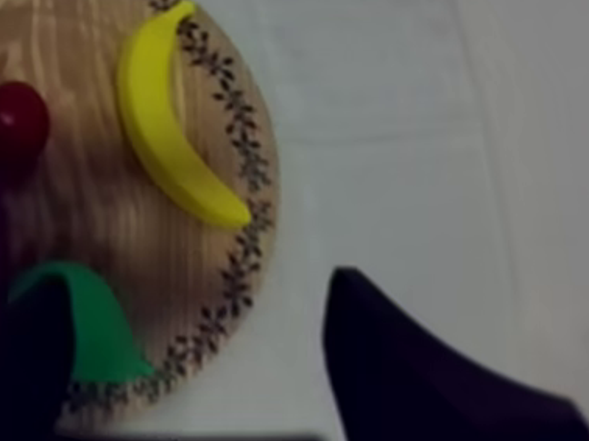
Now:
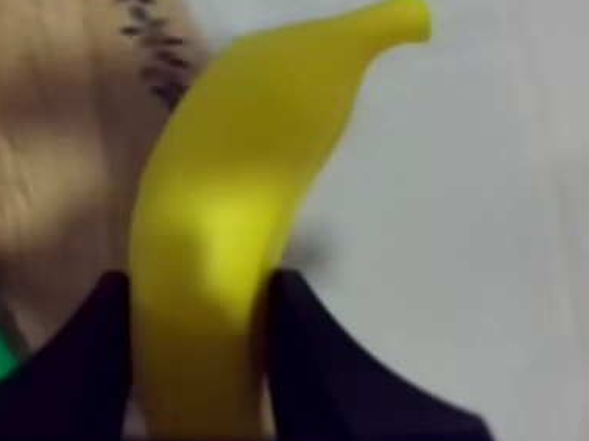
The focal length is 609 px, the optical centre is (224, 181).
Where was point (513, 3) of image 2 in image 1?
[481, 103]
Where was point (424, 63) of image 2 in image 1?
[414, 142]
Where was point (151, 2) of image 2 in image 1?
[232, 78]
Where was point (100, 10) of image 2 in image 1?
[197, 78]
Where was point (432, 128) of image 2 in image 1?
[416, 189]
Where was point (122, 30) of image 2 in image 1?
[213, 95]
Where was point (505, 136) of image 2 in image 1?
[468, 200]
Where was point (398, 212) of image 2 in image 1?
[389, 247]
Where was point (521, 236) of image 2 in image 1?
[476, 275]
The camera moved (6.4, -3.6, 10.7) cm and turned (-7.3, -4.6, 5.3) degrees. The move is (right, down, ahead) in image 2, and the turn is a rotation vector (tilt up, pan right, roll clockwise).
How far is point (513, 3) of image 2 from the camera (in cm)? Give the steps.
In image 1: (481, 103)
Lens distortion: too large to triangulate
Depth by eye ≈ 34.4 cm
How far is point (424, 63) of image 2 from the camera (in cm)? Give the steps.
In image 1: (414, 142)
Lens distortion: too large to triangulate
Depth by eye ≈ 32.3 cm
